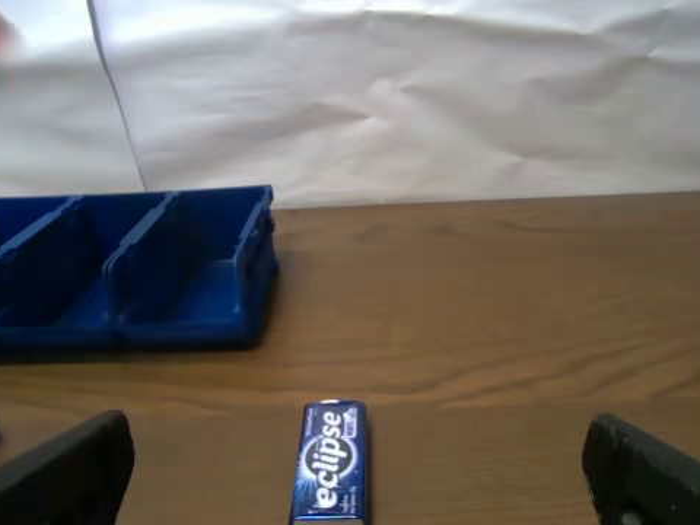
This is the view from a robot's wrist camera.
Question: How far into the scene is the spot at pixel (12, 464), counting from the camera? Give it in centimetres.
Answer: About 7.1 centimetres

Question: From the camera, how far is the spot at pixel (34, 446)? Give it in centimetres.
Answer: About 31.3 centimetres

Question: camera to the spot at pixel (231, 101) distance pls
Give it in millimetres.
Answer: About 543 millimetres

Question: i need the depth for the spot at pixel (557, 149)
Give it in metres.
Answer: About 0.560 metres

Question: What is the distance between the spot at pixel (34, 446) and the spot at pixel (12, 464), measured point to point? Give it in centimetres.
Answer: About 30.2 centimetres

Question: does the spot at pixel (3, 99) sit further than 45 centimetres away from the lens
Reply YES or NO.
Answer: YES

